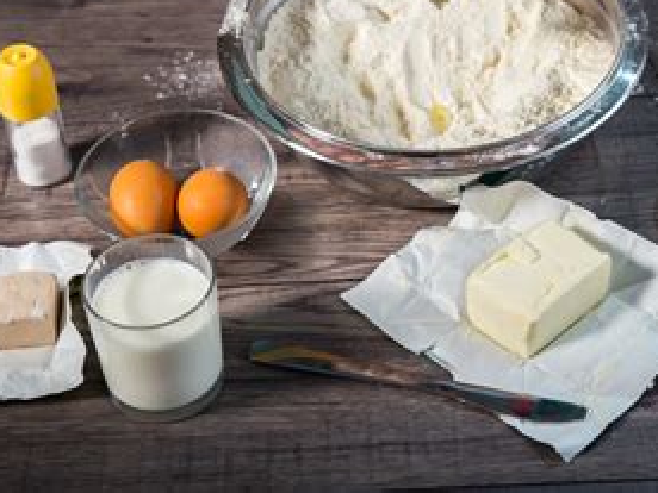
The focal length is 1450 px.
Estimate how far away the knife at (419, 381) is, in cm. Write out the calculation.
Opposite edges: (251, 347), (584, 417)
Physical size across the view ≈ 30.5 cm
Size in pixels = √((584 - 251)² + (417 - 347)²) = 340 px
Depth = focal length × physical size / size in pixels = 1450 × 30.5 / 340 = 130.1 cm
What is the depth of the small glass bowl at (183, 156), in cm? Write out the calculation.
Opposite edges: (73, 183), (276, 183)
Physical size across the view ≈ 21.5 cm
Size in pixels = 276 - 73 = 203 px
Depth = focal length × physical size / size in pixels = 1450 × 21.5 / 203 = 153.6 cm
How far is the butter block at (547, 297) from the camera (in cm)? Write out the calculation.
Opposite edges: (479, 332), (591, 240)
Physical size across the view ≈ 13.2 cm
Size in pixels = √((591 - 479)² + (332 - 240)²) = 145 px
Depth = focal length × physical size / size in pixels = 1450 × 13.2 / 145 = 132.0 cm
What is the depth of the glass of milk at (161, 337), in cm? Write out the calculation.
Opposite edges: (152, 235), (152, 417)
Physical size across the view ≈ 15.9 cm
Size in pixels = 417 - 235 = 182 px
Depth = focal length × physical size / size in pixels = 1450 × 15.9 / 182 = 126.7 cm
